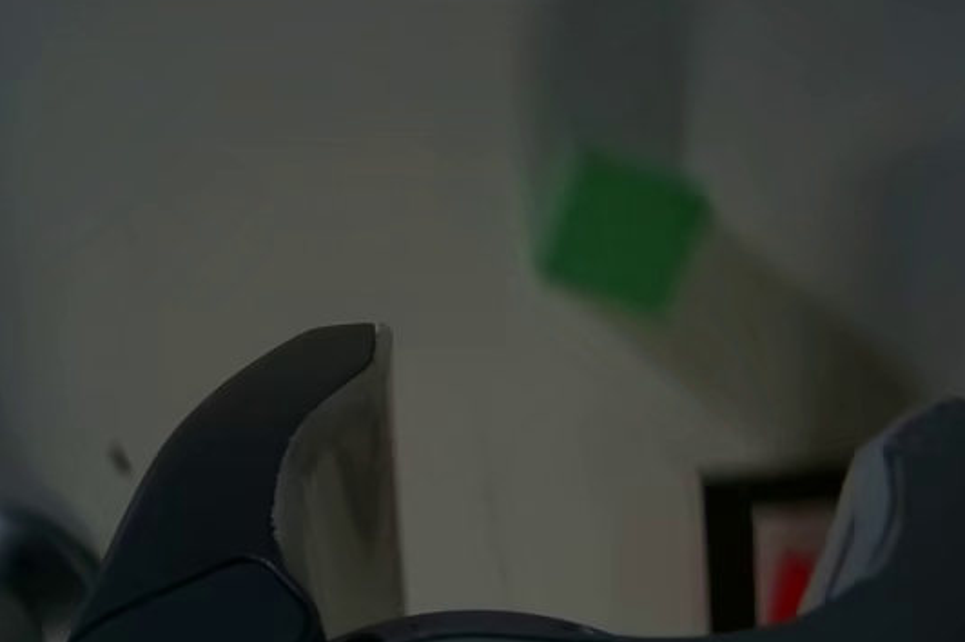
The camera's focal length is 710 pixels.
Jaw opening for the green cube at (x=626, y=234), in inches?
About 1.9 inches across.

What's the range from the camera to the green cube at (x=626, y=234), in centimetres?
24.2 centimetres from the camera.

